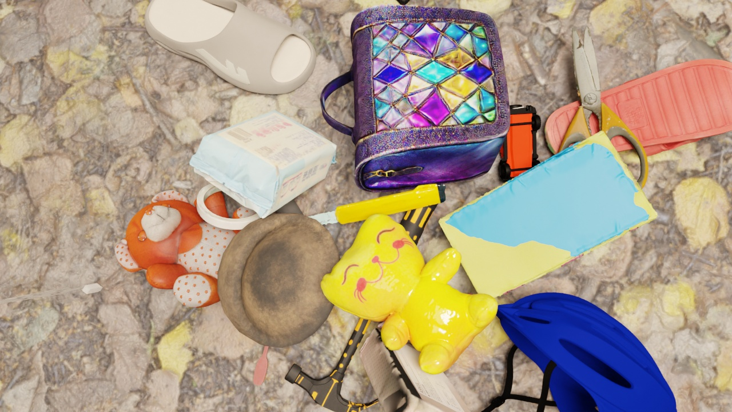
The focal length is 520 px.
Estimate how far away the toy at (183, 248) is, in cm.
69.0
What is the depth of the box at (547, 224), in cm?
64.0
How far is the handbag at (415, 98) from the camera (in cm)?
65.7
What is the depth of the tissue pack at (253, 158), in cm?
67.0
